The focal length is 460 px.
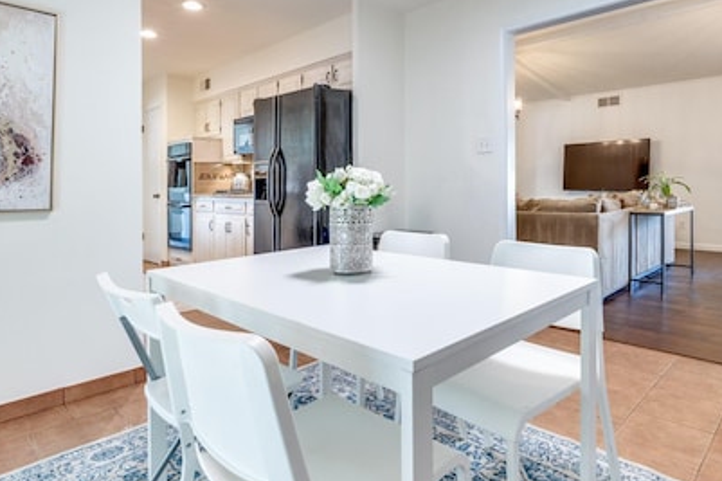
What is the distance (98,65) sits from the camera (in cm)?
238

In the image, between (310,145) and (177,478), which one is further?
(310,145)

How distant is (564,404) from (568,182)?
20.5 feet

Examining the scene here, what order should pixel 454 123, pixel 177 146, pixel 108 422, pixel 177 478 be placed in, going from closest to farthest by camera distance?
pixel 177 478 → pixel 108 422 → pixel 454 123 → pixel 177 146

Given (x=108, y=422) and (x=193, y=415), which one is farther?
(x=108, y=422)

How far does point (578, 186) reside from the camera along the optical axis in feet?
24.2

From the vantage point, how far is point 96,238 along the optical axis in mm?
2469

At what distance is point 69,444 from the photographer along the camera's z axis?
82.2 inches

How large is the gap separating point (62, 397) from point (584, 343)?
7.78 ft

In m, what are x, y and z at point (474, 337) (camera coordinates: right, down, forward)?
(0.23, 0.19, 0.92)

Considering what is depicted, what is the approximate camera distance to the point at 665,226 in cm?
479

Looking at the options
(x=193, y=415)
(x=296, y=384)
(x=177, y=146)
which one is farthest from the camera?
(x=177, y=146)

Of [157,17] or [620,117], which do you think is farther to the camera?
[620,117]

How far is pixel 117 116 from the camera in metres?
2.46

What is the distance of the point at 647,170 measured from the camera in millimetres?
6618

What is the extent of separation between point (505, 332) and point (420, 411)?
0.31m

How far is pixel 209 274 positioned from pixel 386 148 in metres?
2.46

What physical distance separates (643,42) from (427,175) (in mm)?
3126

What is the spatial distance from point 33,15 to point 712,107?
24.9ft

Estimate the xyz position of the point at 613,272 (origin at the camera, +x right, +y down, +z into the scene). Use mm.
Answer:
(2229, 277, 3895)

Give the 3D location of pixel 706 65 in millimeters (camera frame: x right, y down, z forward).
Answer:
(4485, -2257, 5340)

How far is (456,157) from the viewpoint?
11.5ft

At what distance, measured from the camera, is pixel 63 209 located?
7.77ft
